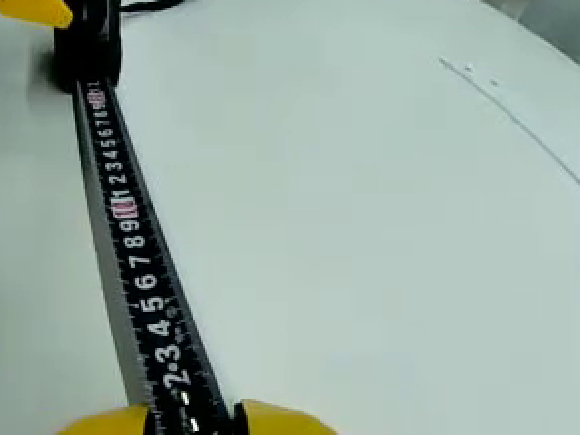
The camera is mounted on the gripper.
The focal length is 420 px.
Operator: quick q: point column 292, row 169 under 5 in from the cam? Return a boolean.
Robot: False
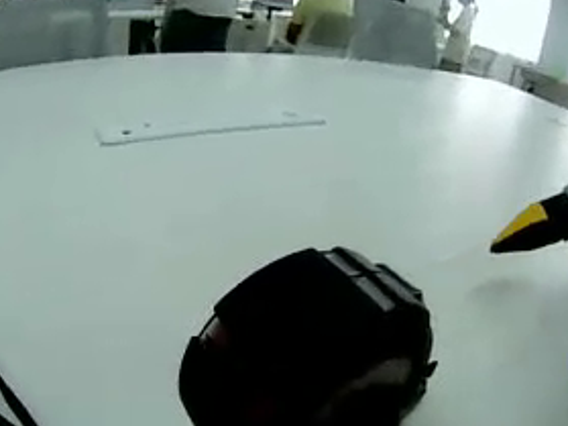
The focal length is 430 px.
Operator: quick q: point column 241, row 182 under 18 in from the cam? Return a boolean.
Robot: True
